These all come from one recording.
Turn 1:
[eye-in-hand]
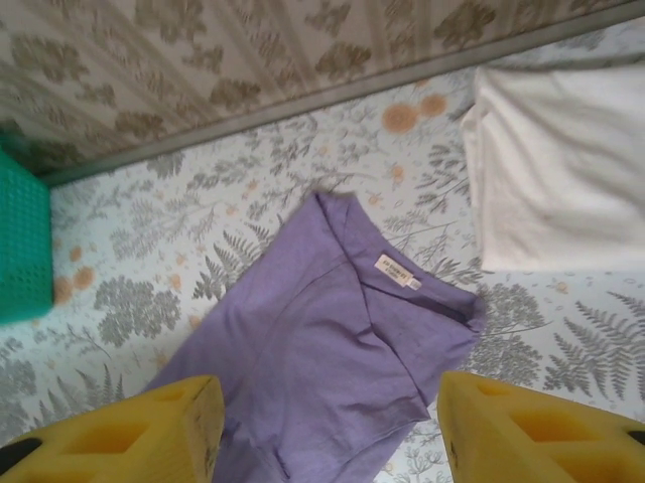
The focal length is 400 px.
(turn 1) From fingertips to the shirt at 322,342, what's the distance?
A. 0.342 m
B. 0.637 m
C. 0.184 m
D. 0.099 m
A
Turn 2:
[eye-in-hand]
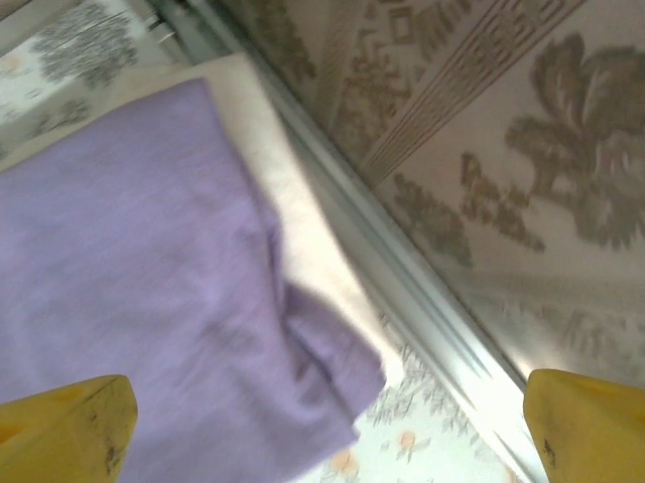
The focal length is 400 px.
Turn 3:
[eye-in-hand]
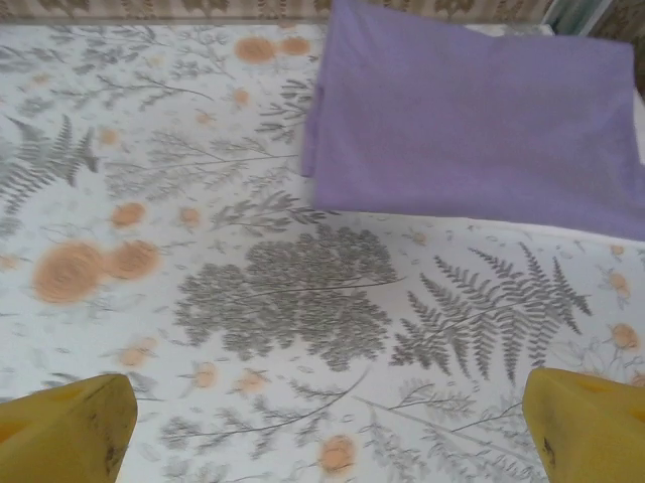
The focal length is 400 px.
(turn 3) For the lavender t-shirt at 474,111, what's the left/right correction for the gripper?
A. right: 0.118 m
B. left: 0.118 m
A
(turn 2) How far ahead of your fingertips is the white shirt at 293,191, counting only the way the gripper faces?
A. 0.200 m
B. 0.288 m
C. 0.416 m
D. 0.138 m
D
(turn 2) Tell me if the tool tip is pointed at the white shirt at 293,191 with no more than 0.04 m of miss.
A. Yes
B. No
A
